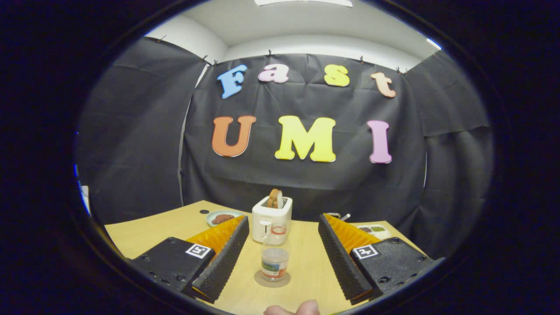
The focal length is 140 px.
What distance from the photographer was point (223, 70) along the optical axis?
1060 mm

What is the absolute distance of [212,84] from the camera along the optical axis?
3.440ft

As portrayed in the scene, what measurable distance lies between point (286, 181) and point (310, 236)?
0.378 m

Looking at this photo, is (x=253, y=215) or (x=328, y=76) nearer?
(x=253, y=215)

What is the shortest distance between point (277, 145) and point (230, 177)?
14.95 inches

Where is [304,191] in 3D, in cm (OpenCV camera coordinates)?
(11.3, 17.8, 76.9)

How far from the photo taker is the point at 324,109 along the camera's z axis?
830 millimetres

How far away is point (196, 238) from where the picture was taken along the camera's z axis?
8.0 cm

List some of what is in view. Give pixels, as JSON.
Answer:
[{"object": "table", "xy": [144, 234]}]

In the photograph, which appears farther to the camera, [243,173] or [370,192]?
[243,173]

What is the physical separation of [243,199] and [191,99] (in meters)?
1.122

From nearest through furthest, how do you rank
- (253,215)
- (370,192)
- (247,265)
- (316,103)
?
(247,265)
(253,215)
(370,192)
(316,103)

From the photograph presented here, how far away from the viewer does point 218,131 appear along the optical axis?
94.8 cm

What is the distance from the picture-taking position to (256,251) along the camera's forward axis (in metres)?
0.398

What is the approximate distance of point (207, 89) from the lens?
1.041 meters

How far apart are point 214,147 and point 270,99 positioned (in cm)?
55.2

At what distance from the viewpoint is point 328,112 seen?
2.702 feet

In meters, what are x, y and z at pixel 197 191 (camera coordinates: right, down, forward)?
(-0.658, 0.248, 0.939)
